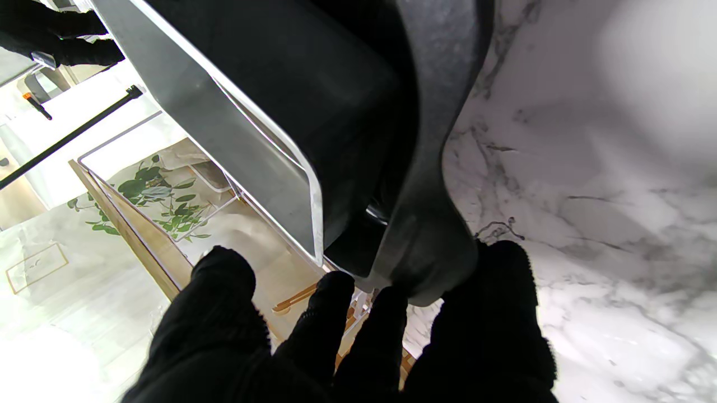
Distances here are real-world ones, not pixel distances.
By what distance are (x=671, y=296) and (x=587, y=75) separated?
9.8 centimetres

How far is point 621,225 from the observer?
118 mm

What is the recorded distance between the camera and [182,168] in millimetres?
1012

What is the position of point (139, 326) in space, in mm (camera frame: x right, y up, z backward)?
(-509, -268, -727)

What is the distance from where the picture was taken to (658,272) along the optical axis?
0.12 metres

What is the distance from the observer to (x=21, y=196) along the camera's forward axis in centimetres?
192.6

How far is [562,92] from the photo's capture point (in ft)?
0.34

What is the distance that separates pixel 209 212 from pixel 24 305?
0.48m

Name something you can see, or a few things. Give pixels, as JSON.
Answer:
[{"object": "silver tray", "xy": [223, 129]}]

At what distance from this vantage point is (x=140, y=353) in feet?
2.27

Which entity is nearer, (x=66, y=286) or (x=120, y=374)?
(x=120, y=374)

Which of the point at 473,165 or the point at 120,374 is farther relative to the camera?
the point at 120,374

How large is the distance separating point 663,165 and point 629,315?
8.6cm

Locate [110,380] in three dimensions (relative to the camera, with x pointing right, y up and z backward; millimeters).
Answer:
(-529, -365, -661)

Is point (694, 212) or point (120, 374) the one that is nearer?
point (694, 212)

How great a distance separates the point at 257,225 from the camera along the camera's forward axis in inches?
37.05

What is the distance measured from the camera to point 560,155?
0.12m

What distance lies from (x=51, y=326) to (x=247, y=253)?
0.47 m
